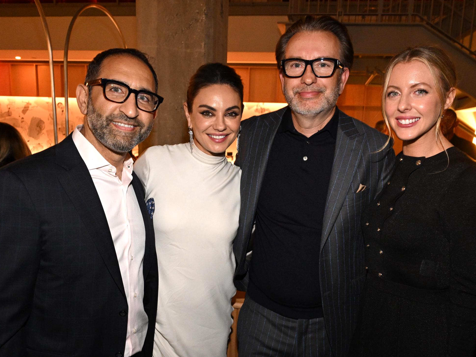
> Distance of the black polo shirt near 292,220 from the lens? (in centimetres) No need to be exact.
111 cm, roughly.
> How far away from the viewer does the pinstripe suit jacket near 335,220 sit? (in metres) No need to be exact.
1.05 m, roughly.
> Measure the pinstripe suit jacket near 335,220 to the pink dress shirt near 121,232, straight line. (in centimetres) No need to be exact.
Approximately 49 cm.
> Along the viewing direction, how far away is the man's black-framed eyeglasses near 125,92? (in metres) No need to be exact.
Close to 0.95 m.
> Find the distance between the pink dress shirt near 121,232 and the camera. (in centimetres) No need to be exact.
The camera is 93 cm from the pink dress shirt near 121,232.
